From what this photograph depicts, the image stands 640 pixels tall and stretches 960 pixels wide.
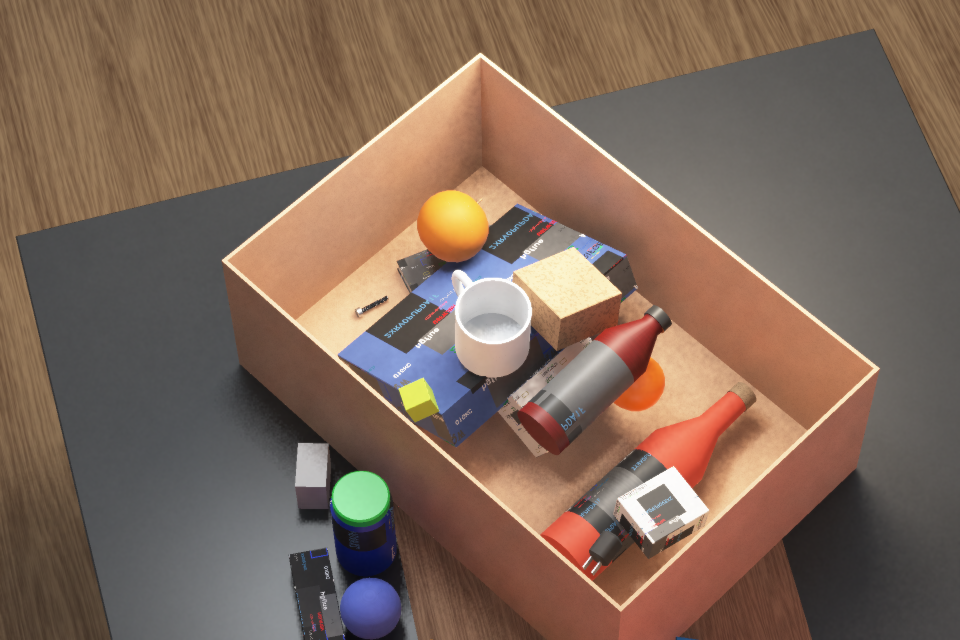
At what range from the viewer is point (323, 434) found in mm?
2980

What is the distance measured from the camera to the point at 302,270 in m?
3.006

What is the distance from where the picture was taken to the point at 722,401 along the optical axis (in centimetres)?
294.9

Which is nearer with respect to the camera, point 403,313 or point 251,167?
point 403,313

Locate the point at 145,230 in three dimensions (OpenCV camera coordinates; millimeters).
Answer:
(-402, -108, 3146)

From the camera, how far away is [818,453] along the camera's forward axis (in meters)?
2.808

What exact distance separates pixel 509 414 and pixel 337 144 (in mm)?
1168

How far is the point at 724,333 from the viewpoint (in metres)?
2.987

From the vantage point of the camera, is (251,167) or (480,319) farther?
(251,167)

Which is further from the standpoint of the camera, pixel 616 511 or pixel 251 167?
pixel 251 167

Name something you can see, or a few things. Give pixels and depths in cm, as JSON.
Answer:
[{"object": "block", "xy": [418, 400], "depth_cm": 284.5}, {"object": "box", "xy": [661, 512], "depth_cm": 281.4}]

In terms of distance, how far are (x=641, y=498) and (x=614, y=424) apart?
18.8 centimetres

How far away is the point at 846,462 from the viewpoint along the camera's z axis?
2918 mm

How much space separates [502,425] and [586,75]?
47.74 inches

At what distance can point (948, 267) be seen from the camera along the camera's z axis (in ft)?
10.191

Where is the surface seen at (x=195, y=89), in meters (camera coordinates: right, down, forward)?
(-0.444, -0.360, 4.082)

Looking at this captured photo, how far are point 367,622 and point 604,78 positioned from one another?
148.8 centimetres

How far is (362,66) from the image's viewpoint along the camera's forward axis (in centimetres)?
410.2
